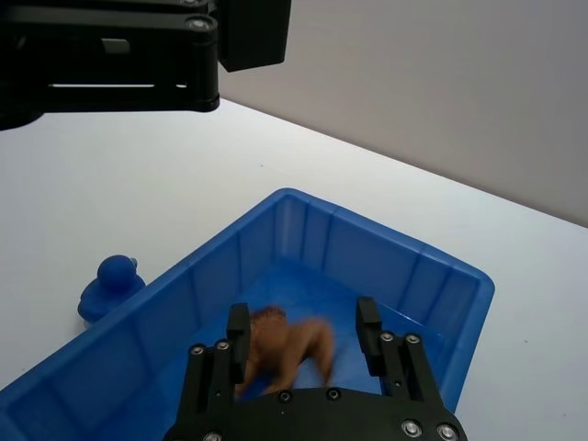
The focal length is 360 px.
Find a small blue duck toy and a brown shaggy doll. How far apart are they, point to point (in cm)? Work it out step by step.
Small blue duck toy: pixel (110, 285), depth ~ 27.1 cm
Brown shaggy doll: pixel (287, 347), depth ~ 23.8 cm
Gap across the image ~ 13.8 cm
Depth gap = 27.1 - 23.8 = 3.3 cm
Total distance = sqrt(gap across the image**2 + depth gap**2) = sqrt(13.8**2 + 3.3**2) = 14.2 cm
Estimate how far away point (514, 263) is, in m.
0.372
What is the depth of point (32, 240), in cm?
34.7
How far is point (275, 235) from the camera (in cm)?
32.0
